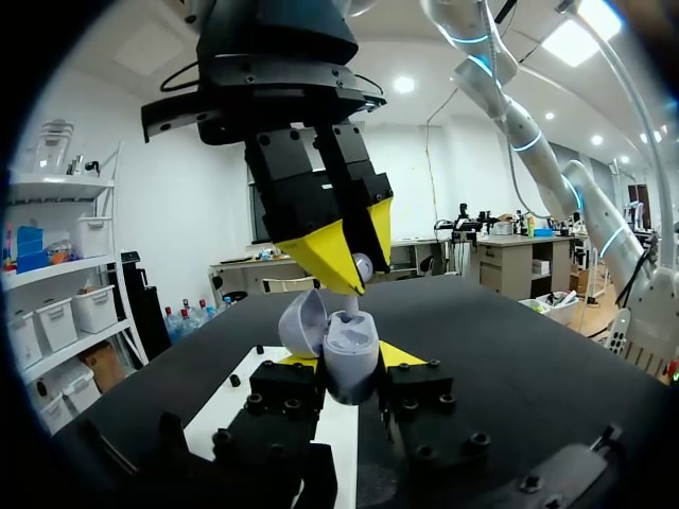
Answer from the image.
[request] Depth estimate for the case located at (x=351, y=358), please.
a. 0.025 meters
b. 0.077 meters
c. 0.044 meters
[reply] b
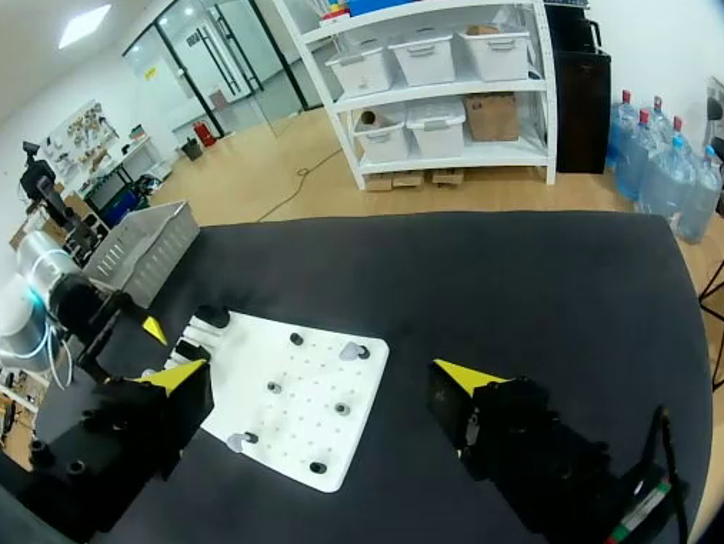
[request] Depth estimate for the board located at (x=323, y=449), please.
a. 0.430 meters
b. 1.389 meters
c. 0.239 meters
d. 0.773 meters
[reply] c
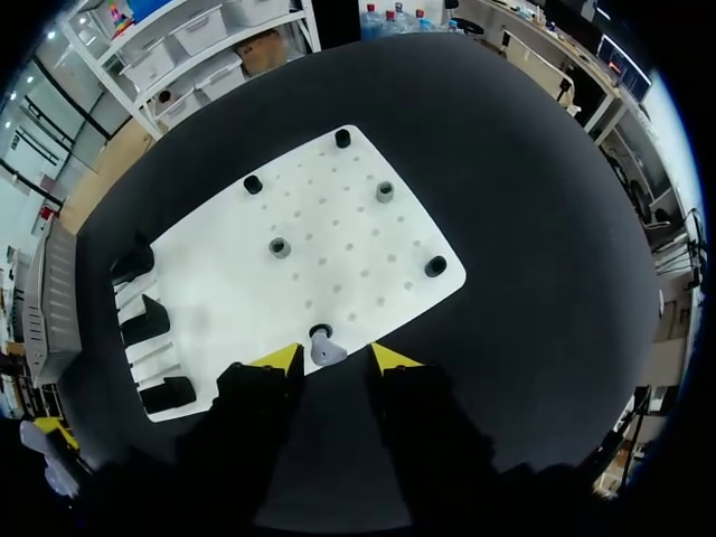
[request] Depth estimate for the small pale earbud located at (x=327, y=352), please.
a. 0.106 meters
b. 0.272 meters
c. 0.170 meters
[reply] a
